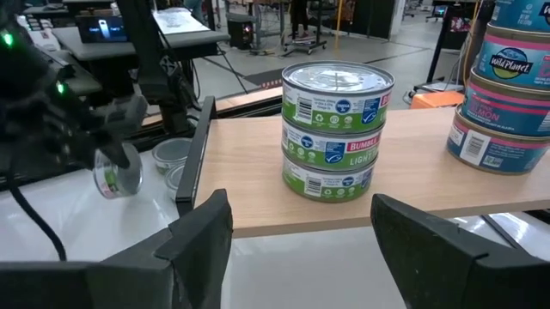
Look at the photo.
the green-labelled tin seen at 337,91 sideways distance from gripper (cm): 2.8 to the right
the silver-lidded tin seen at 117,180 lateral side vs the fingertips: left
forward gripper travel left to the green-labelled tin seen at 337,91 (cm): 9.4
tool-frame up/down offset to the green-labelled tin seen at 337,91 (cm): 3.1 up
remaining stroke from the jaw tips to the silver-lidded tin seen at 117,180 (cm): 26.1
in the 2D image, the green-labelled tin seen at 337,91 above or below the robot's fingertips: above
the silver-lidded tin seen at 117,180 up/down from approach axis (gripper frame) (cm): 11.7 down
